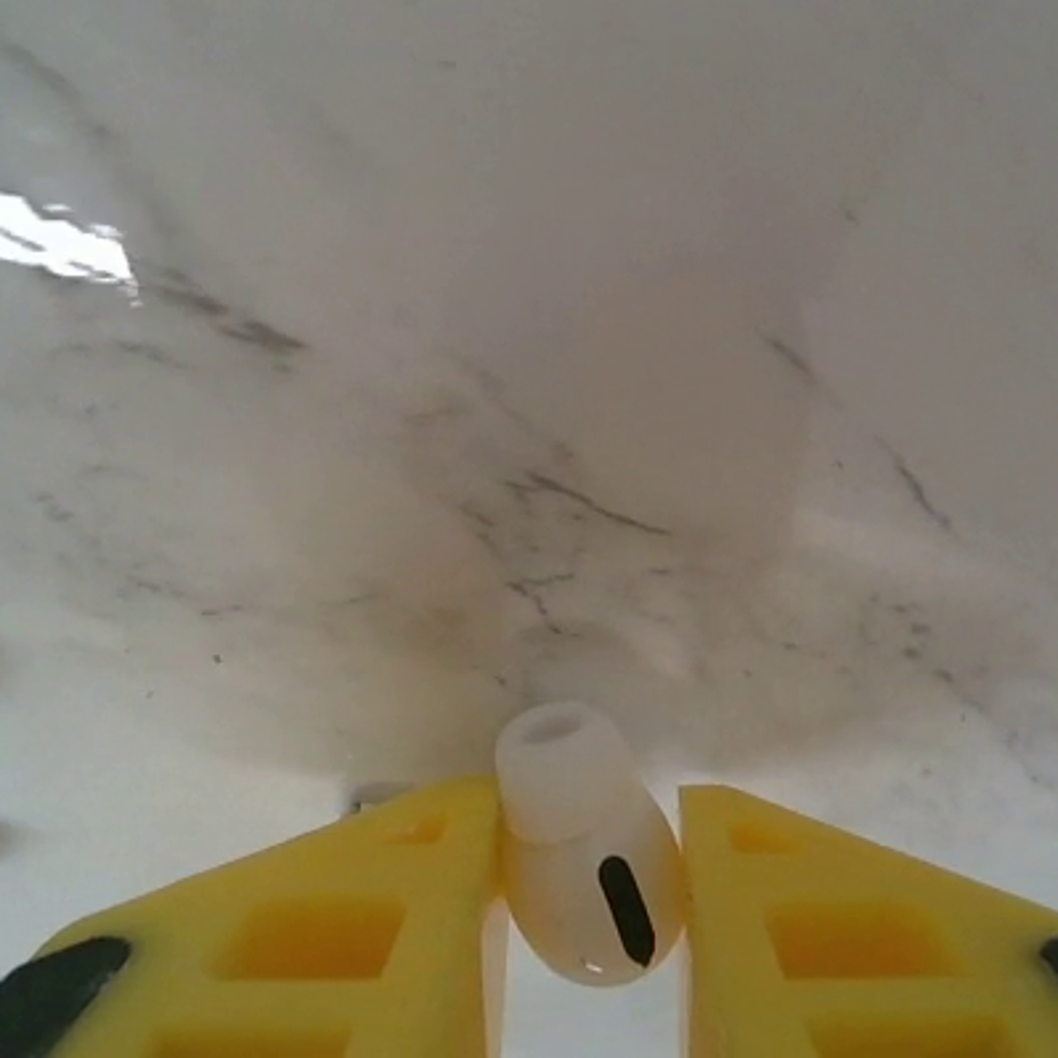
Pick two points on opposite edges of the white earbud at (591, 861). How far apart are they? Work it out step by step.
Real size ≈ 2.3 cm
Opposite edges: (578, 704), (602, 984)
Size in the image = √((602 - 578)² + (984 - 704)²) = 281 px
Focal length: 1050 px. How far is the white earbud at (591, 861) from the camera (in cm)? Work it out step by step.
Distance = focal length · real size / size in the image = 1050 · 2.3 / 281 = 8.6 cm
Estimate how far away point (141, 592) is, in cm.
8.3
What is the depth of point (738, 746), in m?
0.100
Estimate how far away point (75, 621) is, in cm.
8.4
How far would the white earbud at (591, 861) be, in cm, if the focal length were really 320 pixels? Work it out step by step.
Distance = focal length · real size / size in the image = 320 · 2.3 / 281 = 2.6 cm
